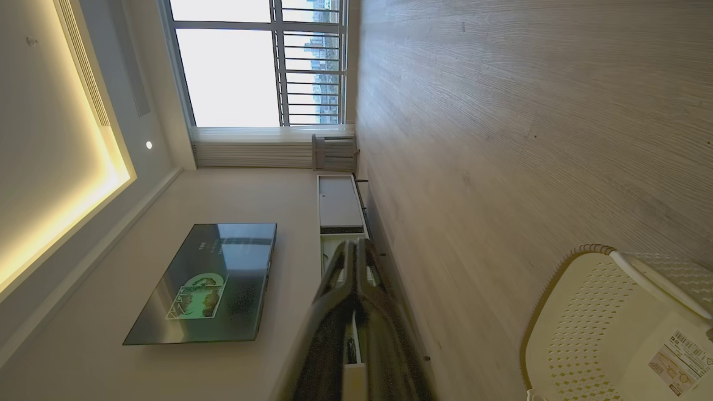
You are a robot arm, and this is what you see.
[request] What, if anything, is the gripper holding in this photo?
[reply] Nothing.
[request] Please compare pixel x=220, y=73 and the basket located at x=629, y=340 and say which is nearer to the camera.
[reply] basket located at x=629, y=340
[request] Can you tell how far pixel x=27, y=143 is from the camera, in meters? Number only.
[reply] 2.27
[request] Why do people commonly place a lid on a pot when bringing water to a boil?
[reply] A lid traps heat and steam, which helps the water boil sooner.
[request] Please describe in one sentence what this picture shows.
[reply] The picture shows a sideways view of a room with a wall-mounted screen, a large window, a wood-look floor and a pale perforated basket, with a dark gripper in the foreground.
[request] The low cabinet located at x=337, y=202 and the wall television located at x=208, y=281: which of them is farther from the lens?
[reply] low cabinet
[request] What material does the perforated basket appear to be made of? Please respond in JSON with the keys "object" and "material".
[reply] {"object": "basket", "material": "plastic"}
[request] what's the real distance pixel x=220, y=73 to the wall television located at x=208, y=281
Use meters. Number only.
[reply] 3.10
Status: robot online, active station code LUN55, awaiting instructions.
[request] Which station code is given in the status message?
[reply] The active station code is LUN55.
